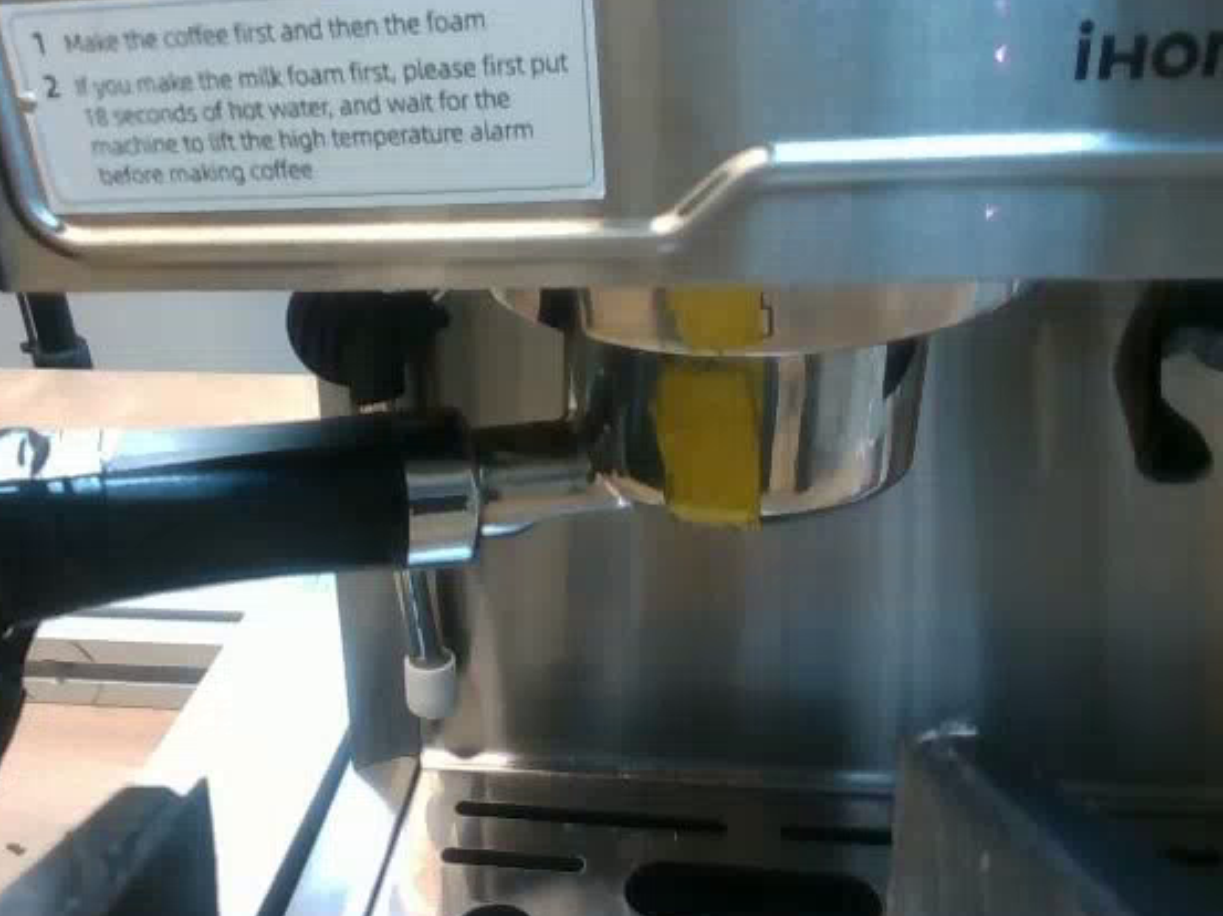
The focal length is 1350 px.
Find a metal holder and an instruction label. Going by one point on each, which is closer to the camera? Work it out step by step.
Metal holder: pixel (759, 434), depth ≈ 20.9 cm
Instruction label: pixel (306, 91), depth ≈ 15.6 cm
Comparison: 15.6 < 20.9
Answer: instruction label
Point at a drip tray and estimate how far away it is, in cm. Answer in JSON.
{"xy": [693, 877], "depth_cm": 31.1}
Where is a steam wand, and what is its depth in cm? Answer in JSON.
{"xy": [421, 633], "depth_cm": 32.4}
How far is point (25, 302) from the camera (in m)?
0.951
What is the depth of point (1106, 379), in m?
0.275
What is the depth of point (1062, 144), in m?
0.147
